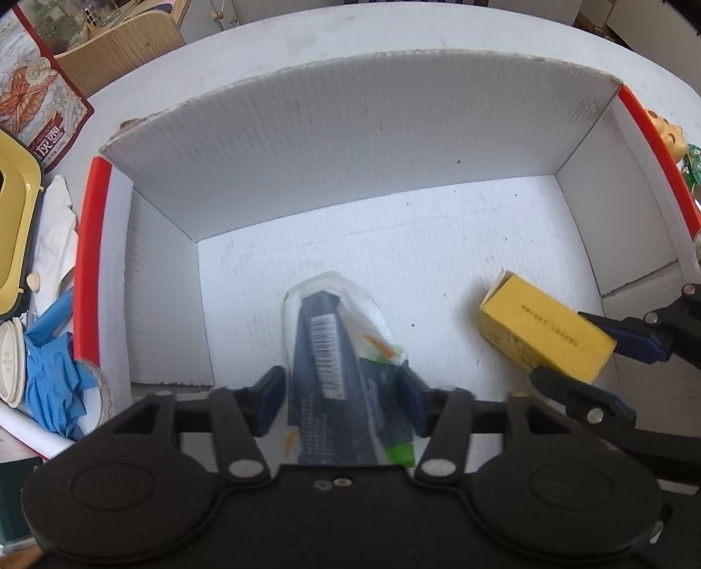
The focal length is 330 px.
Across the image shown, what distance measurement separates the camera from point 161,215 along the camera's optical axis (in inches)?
6.09

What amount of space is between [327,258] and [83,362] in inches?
5.52

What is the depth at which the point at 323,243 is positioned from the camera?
0.192 m

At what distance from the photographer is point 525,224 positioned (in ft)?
0.612

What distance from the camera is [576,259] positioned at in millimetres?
179

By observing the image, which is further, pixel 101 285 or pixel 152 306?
pixel 152 306

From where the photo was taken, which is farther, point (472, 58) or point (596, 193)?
point (596, 193)

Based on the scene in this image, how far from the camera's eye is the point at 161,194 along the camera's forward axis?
0.143m

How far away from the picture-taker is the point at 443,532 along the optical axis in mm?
43

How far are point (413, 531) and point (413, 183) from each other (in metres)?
0.183

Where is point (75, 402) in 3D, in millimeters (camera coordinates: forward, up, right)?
(169, -77, -198)

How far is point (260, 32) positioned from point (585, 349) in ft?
1.288

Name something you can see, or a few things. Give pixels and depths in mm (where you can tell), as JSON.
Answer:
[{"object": "white corrugated cardboard box", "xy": [350, 174], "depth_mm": 170}, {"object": "yellow carton", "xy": [543, 332], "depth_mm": 136}, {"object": "clear plastic bag", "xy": [337, 345]}, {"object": "round white table", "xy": [438, 34], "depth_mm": 239}]

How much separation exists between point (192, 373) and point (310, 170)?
12.3cm

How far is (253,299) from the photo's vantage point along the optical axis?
188mm

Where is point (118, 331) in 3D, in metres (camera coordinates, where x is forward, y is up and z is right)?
(0.100, -0.013, -0.085)

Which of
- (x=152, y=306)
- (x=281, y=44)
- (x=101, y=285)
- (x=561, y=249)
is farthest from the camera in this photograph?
(x=281, y=44)

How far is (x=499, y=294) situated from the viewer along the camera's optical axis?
0.519ft
